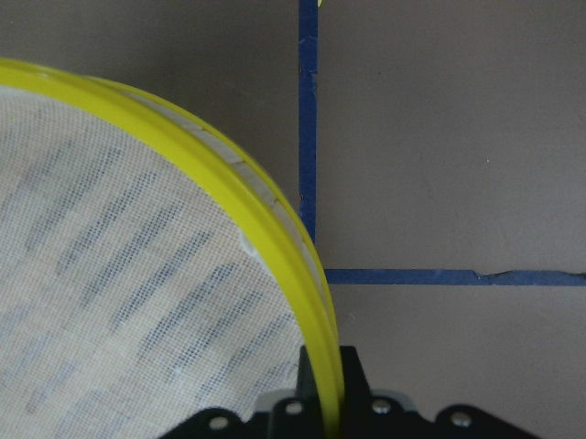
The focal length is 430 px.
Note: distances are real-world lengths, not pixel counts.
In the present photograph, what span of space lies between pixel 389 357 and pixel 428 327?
3.2 centimetres

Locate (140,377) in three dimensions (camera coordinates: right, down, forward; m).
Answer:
(-0.058, 0.059, 0.159)

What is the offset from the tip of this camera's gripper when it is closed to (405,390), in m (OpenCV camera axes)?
(0.062, 0.057, 0.125)

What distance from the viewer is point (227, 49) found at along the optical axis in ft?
0.757

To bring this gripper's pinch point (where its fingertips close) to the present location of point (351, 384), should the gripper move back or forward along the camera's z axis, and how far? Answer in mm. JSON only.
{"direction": "back", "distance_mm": 32}

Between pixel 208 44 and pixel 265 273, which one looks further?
pixel 208 44

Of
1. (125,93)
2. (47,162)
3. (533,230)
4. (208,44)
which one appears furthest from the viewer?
(533,230)

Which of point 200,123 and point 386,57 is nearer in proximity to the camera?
point 200,123

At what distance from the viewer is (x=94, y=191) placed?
0.146 meters

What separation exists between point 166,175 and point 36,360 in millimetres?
89

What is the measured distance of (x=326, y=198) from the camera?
25.2 centimetres

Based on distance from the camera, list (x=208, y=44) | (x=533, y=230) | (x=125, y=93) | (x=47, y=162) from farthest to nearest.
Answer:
(x=533, y=230), (x=208, y=44), (x=47, y=162), (x=125, y=93)

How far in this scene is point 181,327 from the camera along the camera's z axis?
0.509 ft

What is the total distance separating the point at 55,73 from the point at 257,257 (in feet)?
0.258

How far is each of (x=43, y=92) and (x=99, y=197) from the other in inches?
1.68

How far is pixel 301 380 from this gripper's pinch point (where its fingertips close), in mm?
31

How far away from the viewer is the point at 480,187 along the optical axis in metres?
0.248

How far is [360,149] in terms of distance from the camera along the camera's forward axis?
9.59 inches

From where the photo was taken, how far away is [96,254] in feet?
0.499

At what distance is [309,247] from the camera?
5.49 inches

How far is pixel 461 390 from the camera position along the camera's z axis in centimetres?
28.4

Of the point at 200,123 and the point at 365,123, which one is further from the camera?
the point at 365,123

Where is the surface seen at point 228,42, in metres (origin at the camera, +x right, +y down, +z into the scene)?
(-0.036, -0.096, 0.230)

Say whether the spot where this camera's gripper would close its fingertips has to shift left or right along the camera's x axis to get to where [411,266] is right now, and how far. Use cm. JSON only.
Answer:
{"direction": "right", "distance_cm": 6.0}

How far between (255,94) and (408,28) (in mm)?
89

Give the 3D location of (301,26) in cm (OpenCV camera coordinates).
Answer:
(0.4, -10.3, 22.7)

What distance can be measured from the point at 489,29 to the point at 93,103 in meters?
0.206
